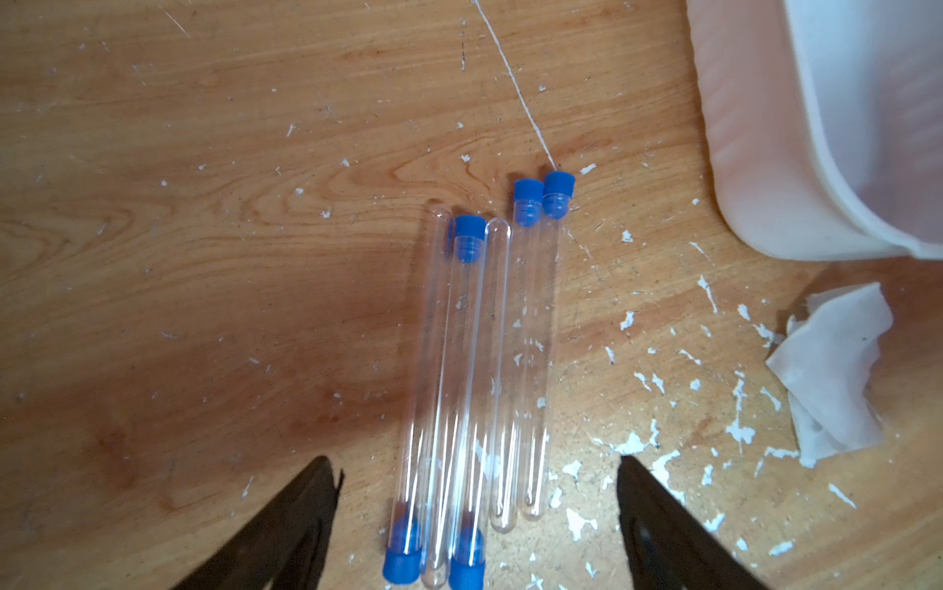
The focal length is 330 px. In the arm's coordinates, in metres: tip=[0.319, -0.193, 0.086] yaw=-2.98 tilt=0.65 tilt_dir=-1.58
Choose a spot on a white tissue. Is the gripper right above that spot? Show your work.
White tissue: pixel (826, 355)
Where the gripper would land: (458, 420)
Gap right in the image ≈ 0.213 m
Gap up in the image ≈ 0.027 m
Image right, in the arm's axes = (cos(yaw), sin(yaw)) = (cos(-2.98), sin(-2.98)) = (-0.987, -0.161)
Image up, in the arm's axes = (-sin(yaw), cos(yaw)) = (0.161, -0.987)
Move = gap right * image right + gap up * image up = 0.213 * (-0.987, -0.161) + 0.027 * (0.161, -0.987) = (-0.206, -0.061) m
New position = tip + move = (0.319, -0.193) + (-0.206, -0.061) = (0.113, -0.254) m
Distance to move = sqrt((-0.206)^2 + (-0.061)^2) = 0.215 m
Lined up (within 0.02 m)? 0.215 >= 0.02, so no
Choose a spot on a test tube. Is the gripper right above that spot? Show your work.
Test tube: pixel (410, 505)
Where the gripper would land: (458, 420)
Gap right in the image ≈ -0.023 m
Gap up in the image ≈ -0.036 m
Image right, in the arm's axes = (cos(yaw), sin(yaw)) = (cos(-2.98), sin(-2.98)) = (-0.987, -0.161)
Image up, in the arm's axes = (-sin(yaw), cos(yaw)) = (0.161, -0.987)
Move = gap right * image right + gap up * image up = -0.023 * (-0.987, -0.161) + (-0.036) * (0.161, -0.987) = (0.017, 0.039) m
New position = tip + move = (0.319, -0.193) + (0.017, 0.039) = (0.336, -0.154) m
Distance to move = sqrt(0.017^2 + 0.039^2) = 0.043 m
Lined up (within 0.02 m)? 0.043 >= 0.02, so no
